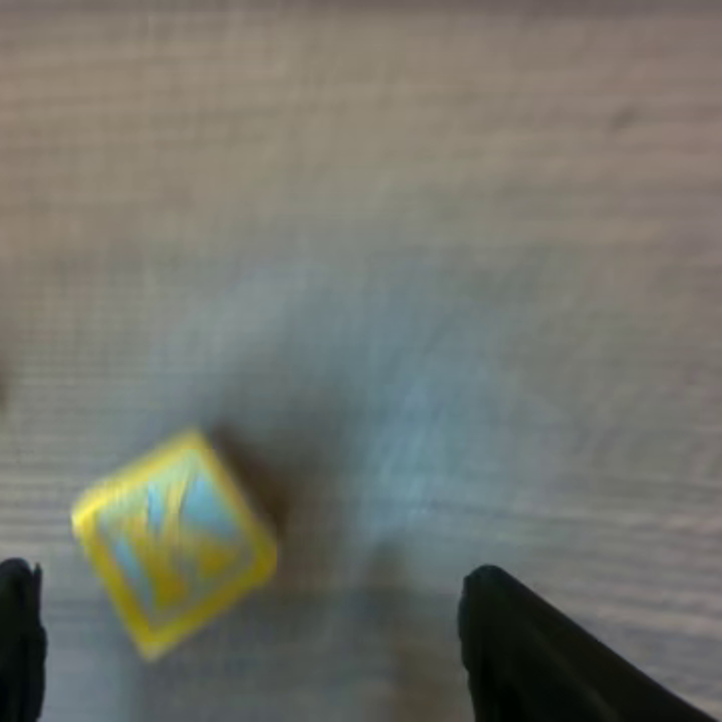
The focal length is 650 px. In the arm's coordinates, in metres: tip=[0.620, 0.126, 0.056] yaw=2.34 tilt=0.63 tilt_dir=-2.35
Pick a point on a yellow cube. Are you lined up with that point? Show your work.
Yellow cube: pixel (177, 540)
Spot straight below the gripper: (273, 568)
Offset right in the picture: about -0.019 m
Offset up in the picture: about 0.005 m
Picture right, in the arm's axes = (cos(yaw), sin(yaw)) = (cos(2.34), sin(2.34)) = (-0.696, 0.718)
Picture up, in the arm's axes = (-sin(yaw), cos(yaw)) = (-0.718, -0.696)
Move = offset right * picture right + offset up * picture up = -0.019 * (-0.696, 0.718) + 0.005 * (-0.718, -0.696) = (0.010, -0.017) m
Goal = tip + move = (0.620, 0.126) + (0.010, -0.017) = (0.630, 0.109) m
Length of the move = sqrt(0.010^2 + (-0.017)^2) = 0.01972 m
Lined up (within 0.02 m)? 0.01972 < 0.02, so yes
